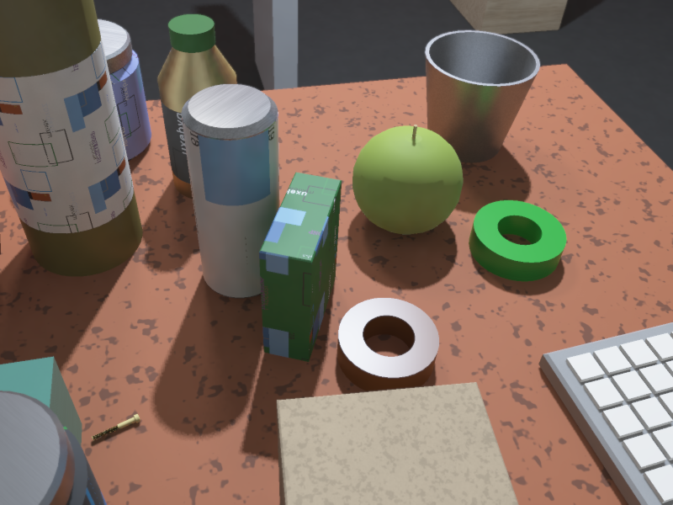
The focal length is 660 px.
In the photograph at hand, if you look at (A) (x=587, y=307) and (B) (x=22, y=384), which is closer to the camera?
(B) (x=22, y=384)

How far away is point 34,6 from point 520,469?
347mm

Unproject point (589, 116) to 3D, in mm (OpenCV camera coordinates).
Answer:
(240, -129, 623)

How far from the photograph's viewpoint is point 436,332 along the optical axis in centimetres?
40.1

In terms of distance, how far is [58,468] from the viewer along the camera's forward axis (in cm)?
21.7

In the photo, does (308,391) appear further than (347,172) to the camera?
No

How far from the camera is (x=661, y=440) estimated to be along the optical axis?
35.7 centimetres

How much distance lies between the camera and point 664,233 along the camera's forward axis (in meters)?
0.51

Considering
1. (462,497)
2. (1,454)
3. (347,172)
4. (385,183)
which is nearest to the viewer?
(1,454)

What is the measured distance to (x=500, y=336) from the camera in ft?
1.40

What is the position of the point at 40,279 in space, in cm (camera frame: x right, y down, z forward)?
(-19.9, 1.8, 44.2)

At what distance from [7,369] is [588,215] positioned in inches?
16.47

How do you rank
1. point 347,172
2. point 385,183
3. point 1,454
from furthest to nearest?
point 347,172 > point 385,183 > point 1,454

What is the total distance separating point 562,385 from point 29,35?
1.141 ft

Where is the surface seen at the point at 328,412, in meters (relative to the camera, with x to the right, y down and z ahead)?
(-0.003, 0.066, 0.270)

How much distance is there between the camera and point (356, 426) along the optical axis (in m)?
0.27

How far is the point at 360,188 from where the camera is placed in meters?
0.46

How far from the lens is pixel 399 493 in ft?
0.81

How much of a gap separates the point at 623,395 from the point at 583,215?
0.589ft

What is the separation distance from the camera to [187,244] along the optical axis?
473 mm

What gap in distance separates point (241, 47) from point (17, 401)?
2215mm

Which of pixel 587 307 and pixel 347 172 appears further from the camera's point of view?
pixel 347 172

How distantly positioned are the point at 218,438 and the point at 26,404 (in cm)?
14.7
